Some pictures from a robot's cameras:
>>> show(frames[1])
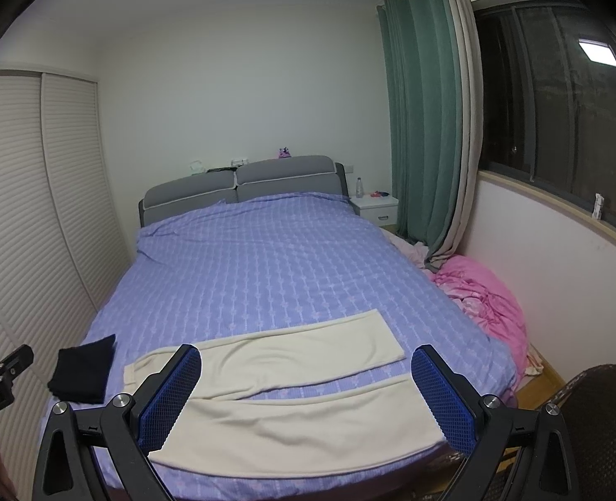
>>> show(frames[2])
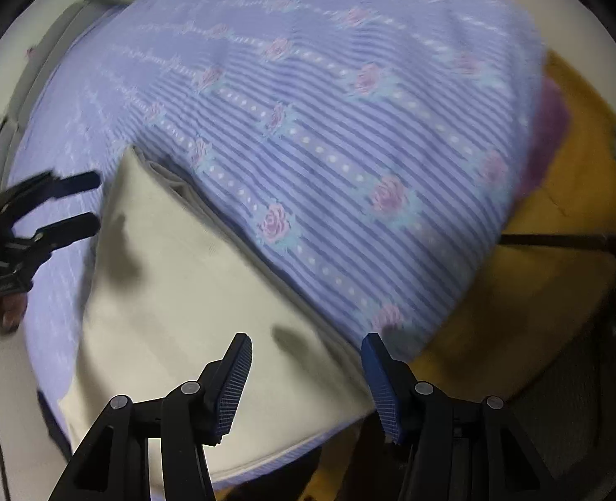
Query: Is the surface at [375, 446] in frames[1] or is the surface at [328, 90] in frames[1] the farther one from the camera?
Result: The more distant is the surface at [328, 90] in frames[1].
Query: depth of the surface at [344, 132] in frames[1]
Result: 2.37 metres or so.
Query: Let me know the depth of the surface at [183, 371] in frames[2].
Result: 0.14 metres, roughly.
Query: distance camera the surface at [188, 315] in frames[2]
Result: I'd estimate 0.14 metres.
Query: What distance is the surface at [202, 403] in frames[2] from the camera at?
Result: I'd say 0.06 metres.
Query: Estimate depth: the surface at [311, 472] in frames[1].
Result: Depth: 0.43 metres.
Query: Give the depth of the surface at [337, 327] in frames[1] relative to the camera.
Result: I'd say 0.86 metres.
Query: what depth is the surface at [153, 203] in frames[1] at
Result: Around 2.03 metres.
